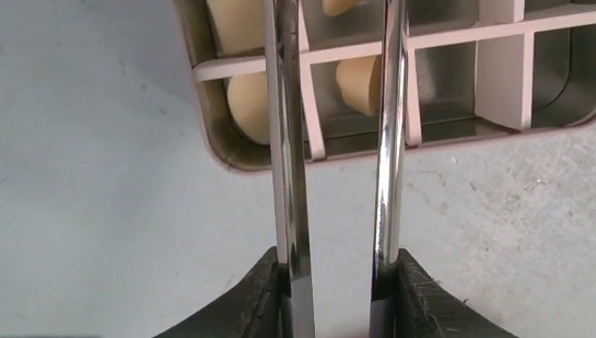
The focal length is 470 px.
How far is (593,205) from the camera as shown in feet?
0.853

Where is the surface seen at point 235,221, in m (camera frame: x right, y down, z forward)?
(-0.036, 0.031, 0.283)

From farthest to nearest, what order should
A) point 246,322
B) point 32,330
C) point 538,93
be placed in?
1. point 32,330
2. point 538,93
3. point 246,322

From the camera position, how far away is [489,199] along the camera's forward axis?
265 mm

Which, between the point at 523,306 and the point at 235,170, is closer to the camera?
the point at 235,170

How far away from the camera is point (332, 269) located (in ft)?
0.939

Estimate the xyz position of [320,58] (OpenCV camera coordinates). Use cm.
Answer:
(1.0, -4.6, 19.9)

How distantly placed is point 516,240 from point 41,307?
303mm

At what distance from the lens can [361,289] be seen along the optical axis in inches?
11.38

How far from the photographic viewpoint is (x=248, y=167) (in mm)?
216

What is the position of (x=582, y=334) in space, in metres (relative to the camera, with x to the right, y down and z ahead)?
(0.188, 0.109, 0.285)

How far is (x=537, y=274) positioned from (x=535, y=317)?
0.033m

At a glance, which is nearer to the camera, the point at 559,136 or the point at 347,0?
the point at 347,0

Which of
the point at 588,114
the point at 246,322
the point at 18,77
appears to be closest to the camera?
the point at 246,322

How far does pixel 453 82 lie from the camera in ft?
0.808

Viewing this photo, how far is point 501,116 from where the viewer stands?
0.715 feet

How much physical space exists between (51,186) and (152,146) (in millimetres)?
66

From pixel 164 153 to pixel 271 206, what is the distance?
67 millimetres

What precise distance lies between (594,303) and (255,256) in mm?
219

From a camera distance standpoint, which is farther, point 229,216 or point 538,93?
point 229,216

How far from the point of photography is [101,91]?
0.267 m

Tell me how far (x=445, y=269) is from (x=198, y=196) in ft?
0.509

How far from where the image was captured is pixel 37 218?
0.293 meters
